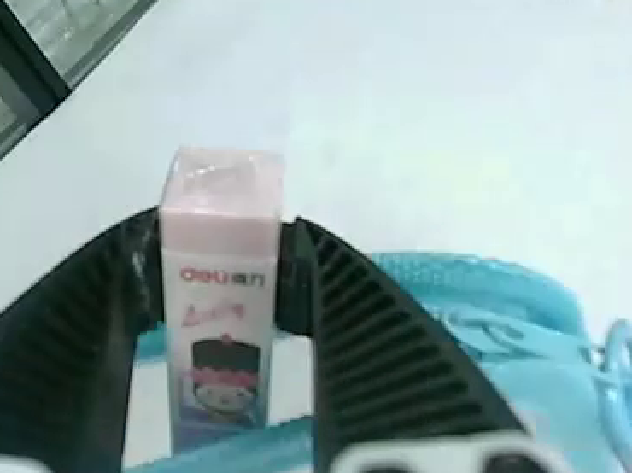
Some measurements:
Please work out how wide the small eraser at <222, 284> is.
2 cm.
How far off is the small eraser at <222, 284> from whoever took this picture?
13 cm.
